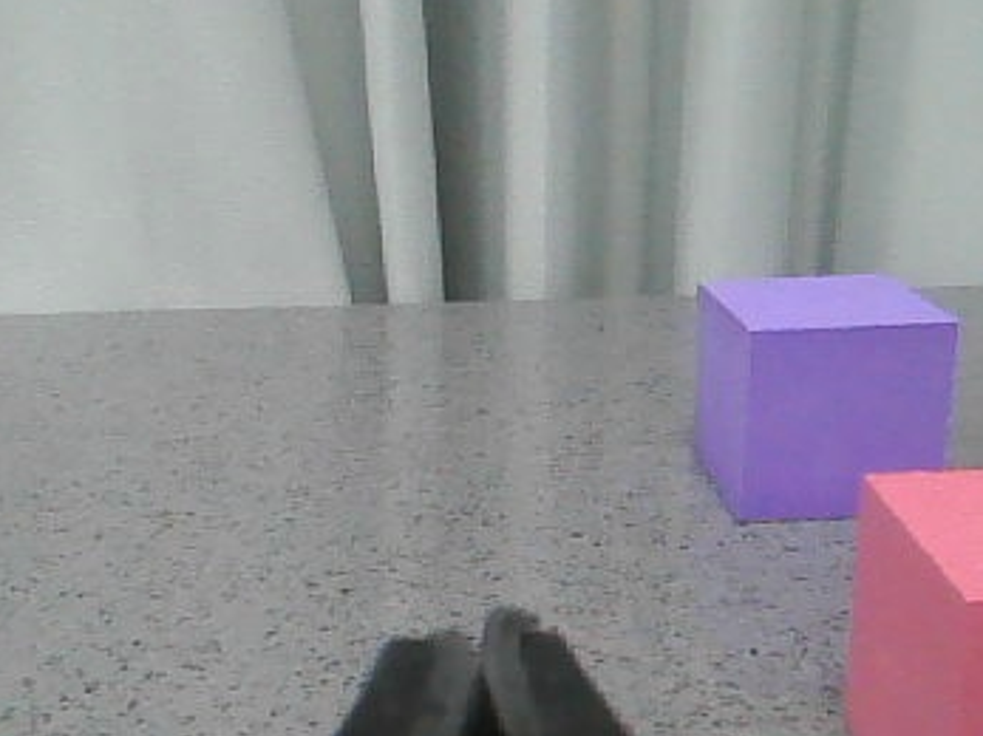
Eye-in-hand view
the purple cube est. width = 3.1 in
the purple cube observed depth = 15.6 in
